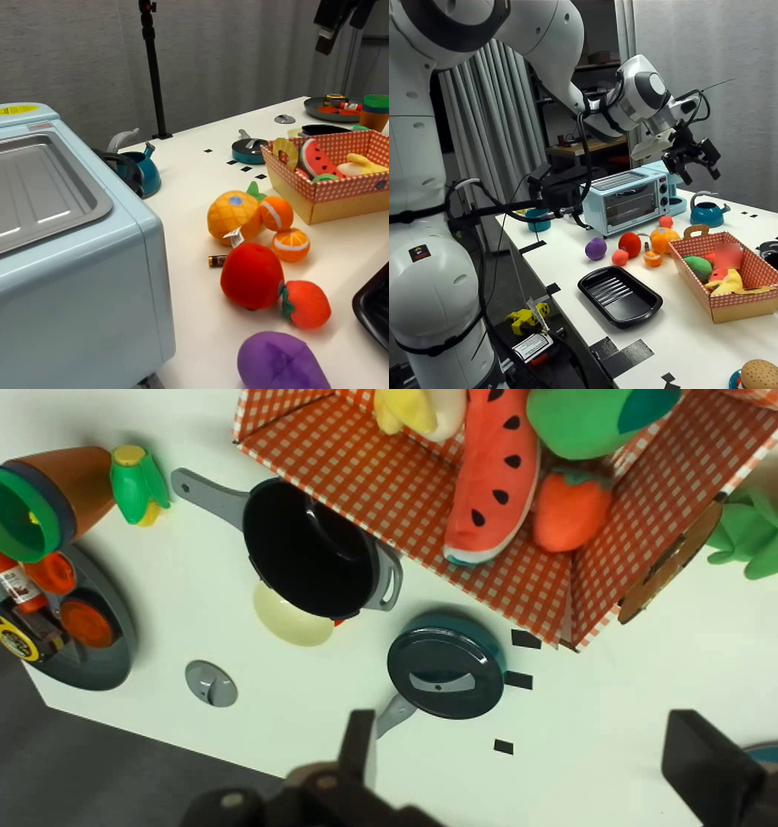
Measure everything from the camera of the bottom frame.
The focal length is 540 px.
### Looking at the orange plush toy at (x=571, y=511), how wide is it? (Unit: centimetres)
4.8 cm

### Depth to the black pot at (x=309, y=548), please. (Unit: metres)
0.472 m

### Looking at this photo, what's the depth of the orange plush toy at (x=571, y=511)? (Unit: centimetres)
35.9 cm

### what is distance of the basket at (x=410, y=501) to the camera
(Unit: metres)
0.385 m

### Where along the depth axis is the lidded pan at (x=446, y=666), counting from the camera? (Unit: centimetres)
50.2 cm

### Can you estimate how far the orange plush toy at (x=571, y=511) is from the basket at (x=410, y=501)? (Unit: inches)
4.4 in

